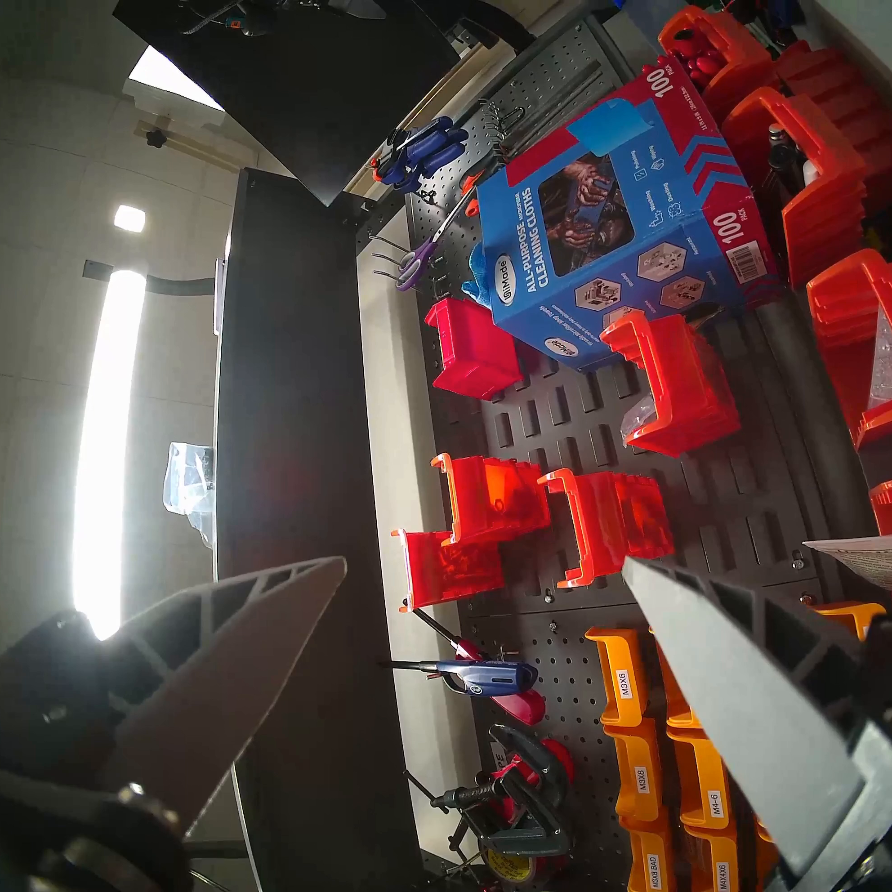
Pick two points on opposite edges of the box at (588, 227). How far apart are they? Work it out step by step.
True span ≈ 23.3 cm
Endpoints: (486, 267), (739, 169)
Apparent span = √((739 - 486)² + (267 - 169)²) = 271 px
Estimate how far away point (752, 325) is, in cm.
43.4
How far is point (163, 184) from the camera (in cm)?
197.9
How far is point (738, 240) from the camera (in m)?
0.320
